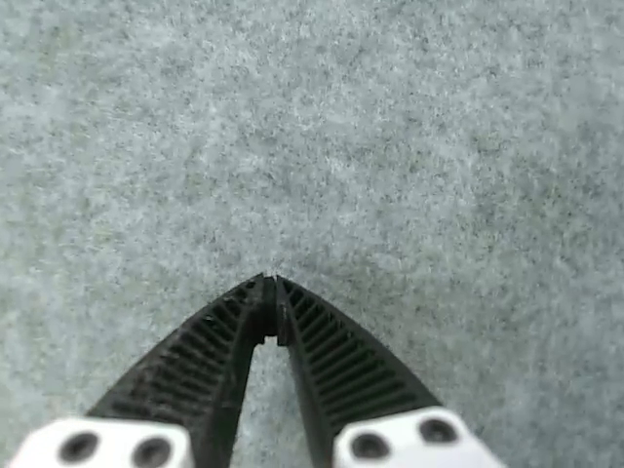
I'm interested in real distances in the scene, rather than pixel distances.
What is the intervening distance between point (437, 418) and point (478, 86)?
114 millimetres

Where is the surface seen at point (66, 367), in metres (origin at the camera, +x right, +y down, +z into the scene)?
(-0.076, 0.044, 0.142)

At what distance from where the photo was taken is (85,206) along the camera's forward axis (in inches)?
5.82

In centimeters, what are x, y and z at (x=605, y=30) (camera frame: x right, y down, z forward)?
(10.3, -6.8, 15.1)

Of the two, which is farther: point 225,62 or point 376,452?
point 225,62

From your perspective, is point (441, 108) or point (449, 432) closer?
point (449, 432)

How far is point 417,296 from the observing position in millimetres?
142

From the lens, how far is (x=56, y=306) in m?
0.144

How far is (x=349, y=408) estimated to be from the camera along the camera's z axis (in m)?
0.086

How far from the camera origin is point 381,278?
0.143 meters

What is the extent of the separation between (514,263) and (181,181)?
112 mm

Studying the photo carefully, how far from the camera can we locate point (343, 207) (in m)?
0.146

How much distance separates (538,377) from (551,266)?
0.115ft

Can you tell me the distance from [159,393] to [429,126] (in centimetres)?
11.5

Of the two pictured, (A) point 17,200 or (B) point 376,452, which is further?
(A) point 17,200

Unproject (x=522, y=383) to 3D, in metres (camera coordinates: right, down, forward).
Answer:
(0.067, 0.048, 0.138)

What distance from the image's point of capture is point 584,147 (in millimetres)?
147

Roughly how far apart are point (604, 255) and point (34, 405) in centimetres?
18.7

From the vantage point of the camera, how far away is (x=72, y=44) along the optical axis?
0.508 ft

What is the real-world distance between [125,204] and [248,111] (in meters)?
0.051

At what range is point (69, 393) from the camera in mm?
141
